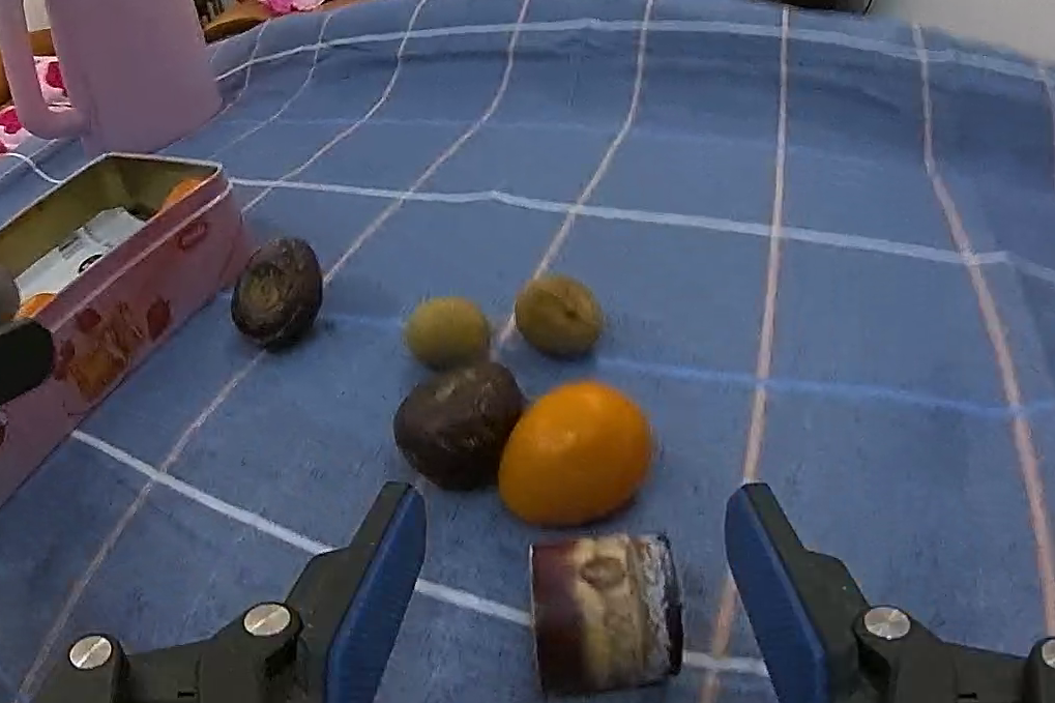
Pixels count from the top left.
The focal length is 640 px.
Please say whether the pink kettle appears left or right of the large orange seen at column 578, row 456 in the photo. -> left
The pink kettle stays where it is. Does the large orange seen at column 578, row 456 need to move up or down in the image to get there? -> up
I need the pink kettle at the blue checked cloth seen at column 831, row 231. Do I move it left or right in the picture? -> right
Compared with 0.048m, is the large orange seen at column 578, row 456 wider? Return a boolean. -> false
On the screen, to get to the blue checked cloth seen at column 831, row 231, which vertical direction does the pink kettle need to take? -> down
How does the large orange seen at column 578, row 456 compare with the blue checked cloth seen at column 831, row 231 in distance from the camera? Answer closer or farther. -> closer
